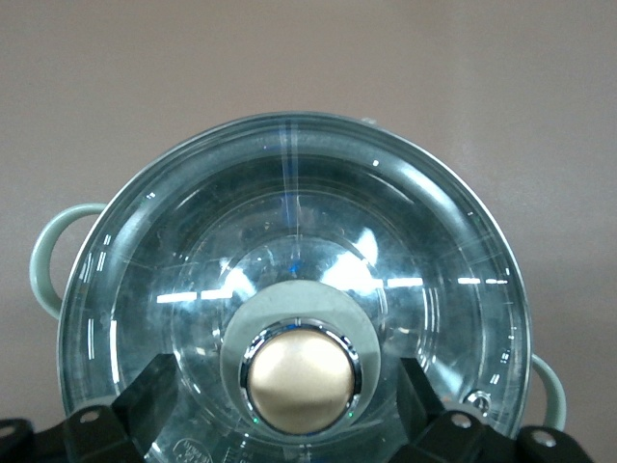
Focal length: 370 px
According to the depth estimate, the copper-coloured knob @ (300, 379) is 0.126 meters from the camera.
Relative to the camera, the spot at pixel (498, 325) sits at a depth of 0.168 meters.
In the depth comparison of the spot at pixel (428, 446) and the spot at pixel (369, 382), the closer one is the spot at pixel (428, 446).
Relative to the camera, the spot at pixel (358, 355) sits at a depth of 0.137 meters.
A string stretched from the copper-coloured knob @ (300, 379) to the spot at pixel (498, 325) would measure 0.098 meters.
